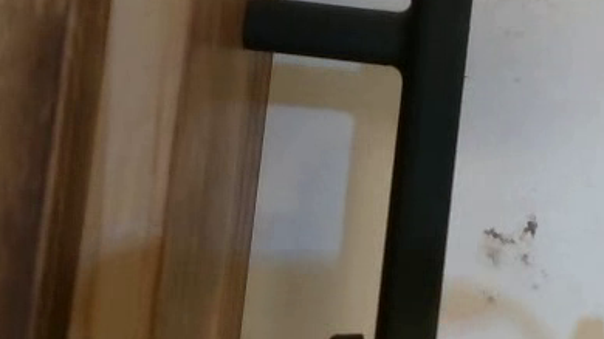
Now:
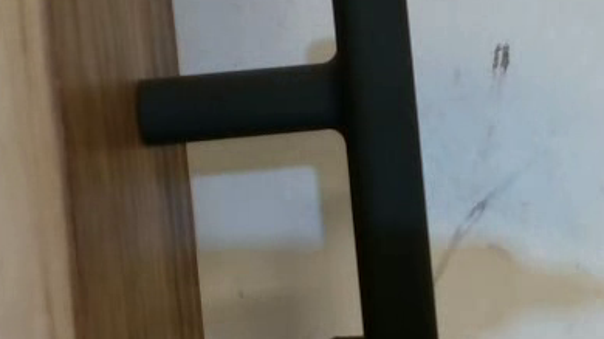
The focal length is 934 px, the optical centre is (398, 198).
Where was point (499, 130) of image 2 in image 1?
out of view
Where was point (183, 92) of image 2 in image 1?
moved
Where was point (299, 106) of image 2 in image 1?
moved
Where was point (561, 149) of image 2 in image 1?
out of view
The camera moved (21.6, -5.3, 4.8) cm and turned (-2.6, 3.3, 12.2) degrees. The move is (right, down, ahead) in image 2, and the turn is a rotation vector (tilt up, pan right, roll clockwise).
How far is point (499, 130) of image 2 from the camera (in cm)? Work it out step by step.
Match in image 1: out of view, so can't triangulate
Depth by eye ≈ 25.7 cm
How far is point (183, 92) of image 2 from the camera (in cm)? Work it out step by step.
Match in image 1: it moved, so can't triangulate
Depth by eye ≈ 18.5 cm
